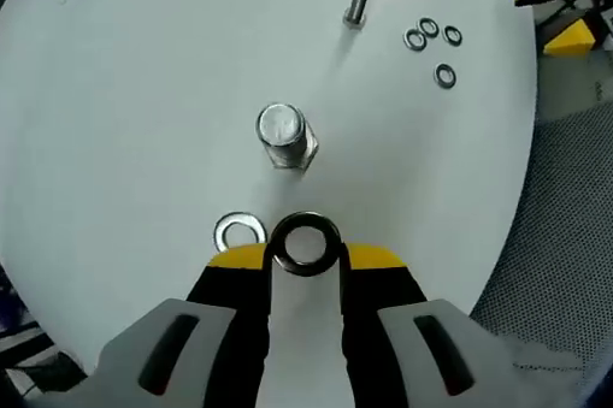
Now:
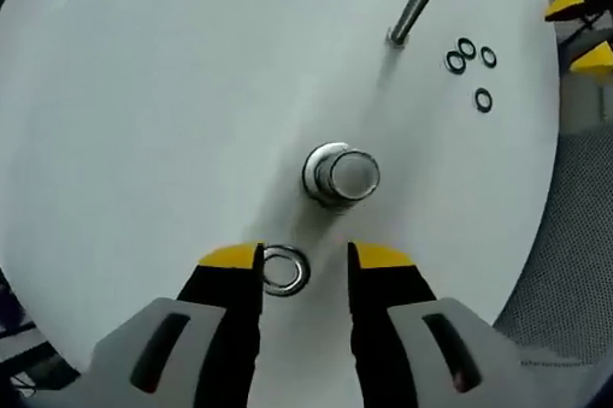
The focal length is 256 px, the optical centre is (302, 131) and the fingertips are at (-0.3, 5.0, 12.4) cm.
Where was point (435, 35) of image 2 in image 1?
[395, 16]
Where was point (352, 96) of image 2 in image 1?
[309, 73]
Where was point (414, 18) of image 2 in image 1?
out of view
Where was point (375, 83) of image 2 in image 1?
[332, 61]
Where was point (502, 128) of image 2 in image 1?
[467, 105]
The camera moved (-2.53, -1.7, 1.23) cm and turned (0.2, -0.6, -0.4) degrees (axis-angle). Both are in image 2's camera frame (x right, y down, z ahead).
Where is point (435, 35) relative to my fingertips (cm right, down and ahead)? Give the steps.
Same point in image 1: (395, 16)
Lens distortion: too large to triangulate
Estimated depth ≈ 16.9 cm
Right of the camera ≈ 10.3 cm
Down from the camera ≈ -7.5 cm
From the fingertips = (right, down, depth) − fingertips = (10.3, -7.5, 16.9) − (-0.3, 5.0, 12.4) = (10.6, -12.5, 4.5) cm
Would the fingertips close on that exact spot? no
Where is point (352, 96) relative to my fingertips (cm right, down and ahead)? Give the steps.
Same point in image 1: (309, 73)
Lens distortion: small
Corrected for the turn = (309, 73) rotated by (-0.2, 0.6, 0.4) degrees = (312, 74)
Parallax in x = 312 − 352 = -40 px
Pixels from centre = 312 − 302 = 10 px
Depth = (focal length × move right − pixels from centre × move ahead) ÷ parallax = (256 × (-2.53) − 10 × 1.23) ÷ (-40) = (-647.68 − 12.3) ÷ (-40) = -659.98 ÷ (-40) = 16.5 cm
Right of the camera = (x − centre x) × depth ÷ focal length = (352 − 302) × 16.5 ÷ 256 = 3.2 cm
Down from the camera = (y − centre y) × depth ÷ focal length = (96 − 131) × 16.5 ÷ 256 = -2.3 cm
From the fingertips = (right, down, depth) − fingertips = (3.2, -2.3, 16.5) − (-0.3, 5.0, 12.4) = (3.5, -7.3, 4.1) cm
Would the fingertips close on that exact spot? no
